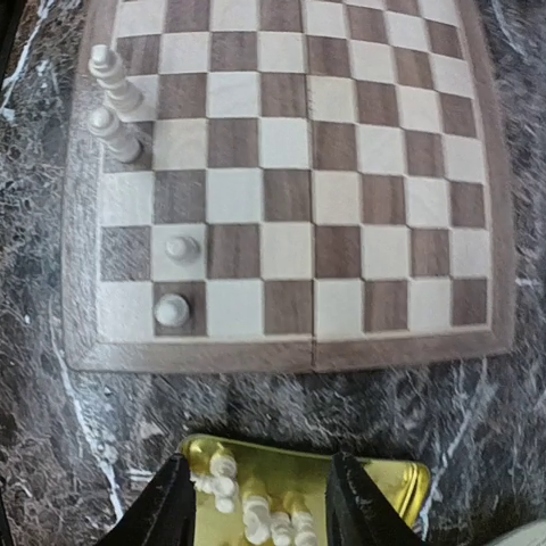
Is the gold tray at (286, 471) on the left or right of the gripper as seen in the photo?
Right

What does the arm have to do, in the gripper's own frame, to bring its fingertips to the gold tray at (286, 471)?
0.7 in to the right; 5.1 in down; 3.7 in forward

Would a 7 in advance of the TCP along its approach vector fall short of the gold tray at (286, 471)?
No

